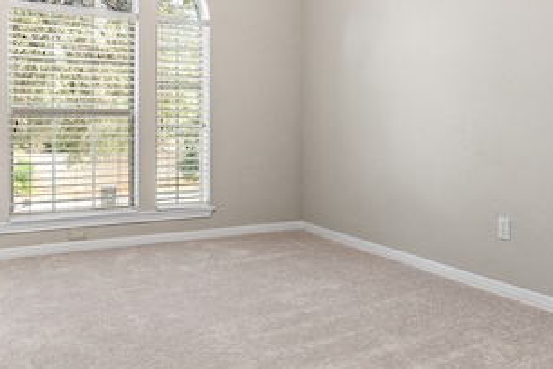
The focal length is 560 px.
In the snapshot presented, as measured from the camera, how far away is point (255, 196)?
5.06 metres

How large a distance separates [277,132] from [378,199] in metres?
1.20

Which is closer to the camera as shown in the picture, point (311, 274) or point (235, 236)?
point (311, 274)

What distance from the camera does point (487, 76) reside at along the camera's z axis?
3460 millimetres

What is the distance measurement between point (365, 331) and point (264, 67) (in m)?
2.83

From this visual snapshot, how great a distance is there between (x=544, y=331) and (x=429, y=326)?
0.54 m

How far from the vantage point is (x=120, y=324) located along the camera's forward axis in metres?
2.84

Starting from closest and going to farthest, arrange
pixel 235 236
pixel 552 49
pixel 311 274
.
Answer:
pixel 552 49 → pixel 311 274 → pixel 235 236

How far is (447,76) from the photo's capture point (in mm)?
3730

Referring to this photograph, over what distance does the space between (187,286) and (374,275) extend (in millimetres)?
1236

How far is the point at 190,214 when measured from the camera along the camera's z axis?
4757 mm

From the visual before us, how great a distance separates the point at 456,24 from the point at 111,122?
2.66 m

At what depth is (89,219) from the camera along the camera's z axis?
4.36 metres

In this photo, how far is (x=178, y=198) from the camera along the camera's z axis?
15.7 feet

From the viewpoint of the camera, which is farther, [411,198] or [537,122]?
[411,198]

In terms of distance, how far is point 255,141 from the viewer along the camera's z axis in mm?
5010

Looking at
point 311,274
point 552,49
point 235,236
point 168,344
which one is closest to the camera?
point 168,344

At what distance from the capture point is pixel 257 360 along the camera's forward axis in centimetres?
245

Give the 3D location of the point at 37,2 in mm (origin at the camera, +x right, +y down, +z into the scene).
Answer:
(-1817, -1376, 4066)

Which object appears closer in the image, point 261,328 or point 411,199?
point 261,328

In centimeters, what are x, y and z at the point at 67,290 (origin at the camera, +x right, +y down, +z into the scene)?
(-126, 63, 338)

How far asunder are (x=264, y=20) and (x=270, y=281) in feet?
8.00

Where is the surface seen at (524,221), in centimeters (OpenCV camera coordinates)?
(140, 20, 332)
